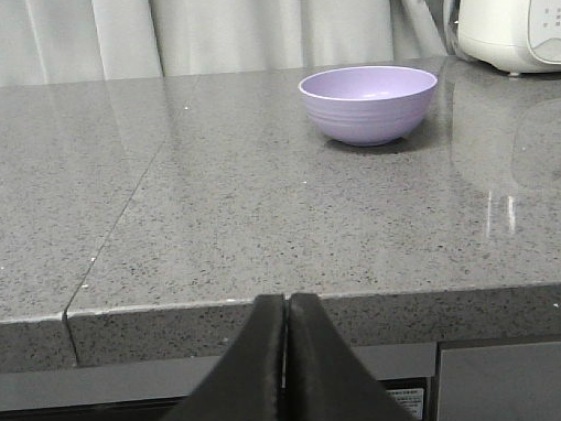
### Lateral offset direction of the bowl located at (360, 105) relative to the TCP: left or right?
right

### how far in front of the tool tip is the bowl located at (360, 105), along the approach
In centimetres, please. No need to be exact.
roughly 38 cm

